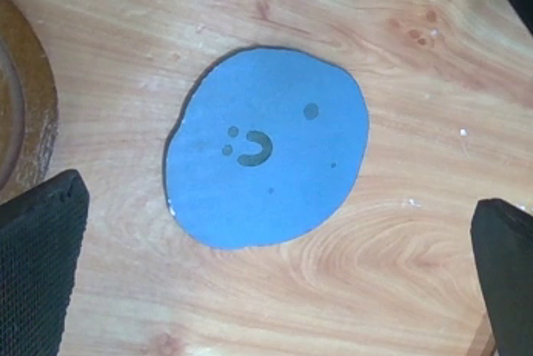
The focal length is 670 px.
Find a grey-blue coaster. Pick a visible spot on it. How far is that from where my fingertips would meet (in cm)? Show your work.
Where the fingertips would meet: at (278, 201), depth ≈ 14.9 cm
Grey-blue coaster: at (271, 133), depth ≈ 26.5 cm
Forward = object depth − fingertip depth = 26.5 − 14.9 = 11.6 cm
Right of the fingertips ≈ -0.3 cm
Down from the fingertips ≈ -1.2 cm
Total distance = √(forward² + right² + down²) = √(11.6² + (-0.3)² + (-1.2)²) = 11.7 cm
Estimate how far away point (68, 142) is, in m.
0.236
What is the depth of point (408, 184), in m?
0.303
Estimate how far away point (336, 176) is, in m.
0.282
